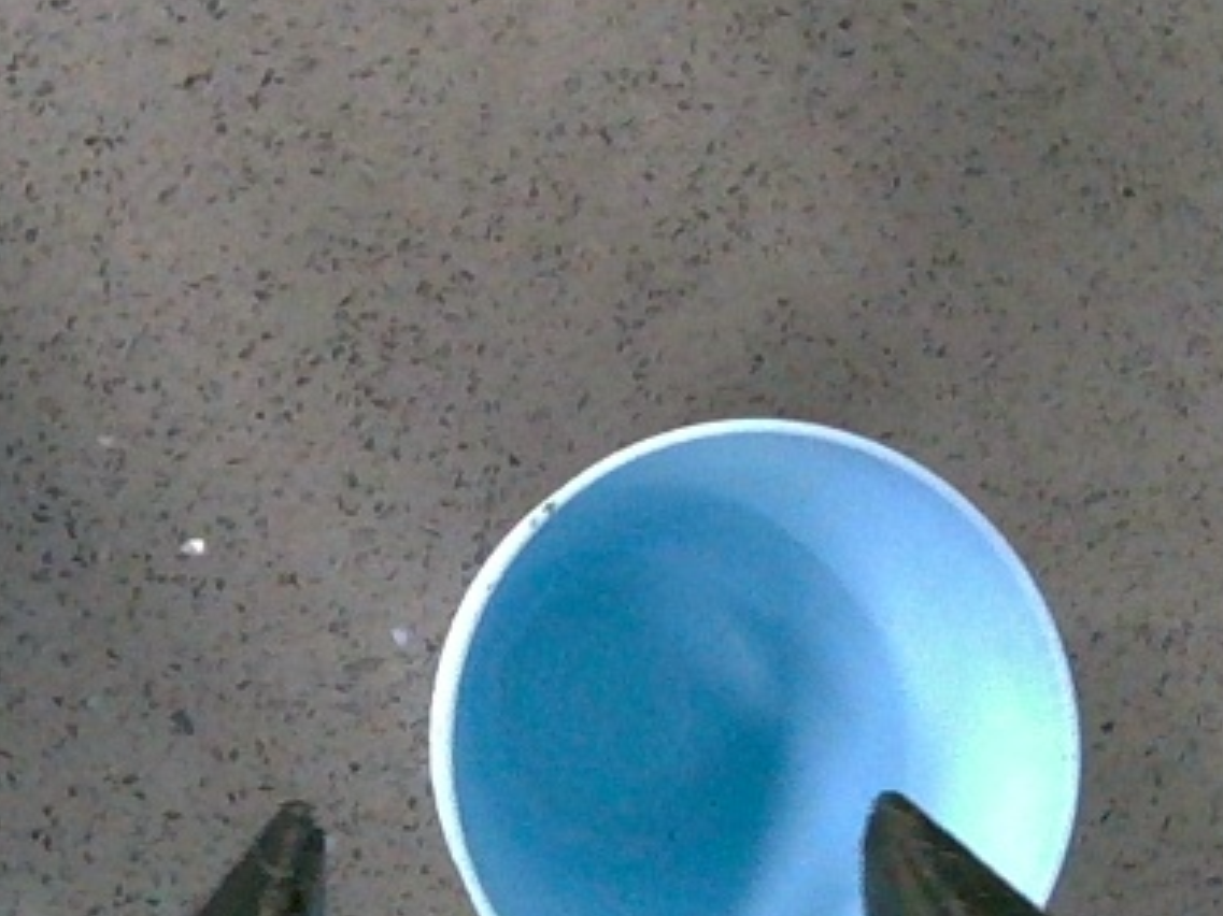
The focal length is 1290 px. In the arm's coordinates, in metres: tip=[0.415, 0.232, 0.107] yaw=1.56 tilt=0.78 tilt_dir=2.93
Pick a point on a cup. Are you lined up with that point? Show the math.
Cup: pixel (753, 627)
Spot straight below the gripper: (461, 836)
Gap right in the image ~ 0.063 m
Gap up in the image ~ 0.039 m
Image right, in the arm's axes = (cos(yaw), sin(yaw)) = (cos(1.56), sin(1.56)) = (0.011, 1.000)
Image up, in the arm's axes = (-sin(yaw), cos(yaw)) = (-1.000, 0.011)
Move = gap right * image right + gap up * image up = 0.063 * (0.011, 1.000) + 0.039 * (-1.000, 0.011) = (-0.038, 0.063) m
Target = tip + move = (0.415, 0.232) + (-0.038, 0.063) = (0.377, 0.295) m
Distance to move = sqrt((-0.038)**2 + 0.063**2) = 0.074 m
Lined up (within 0.02 m)? 0.074 >= 0.02, so no
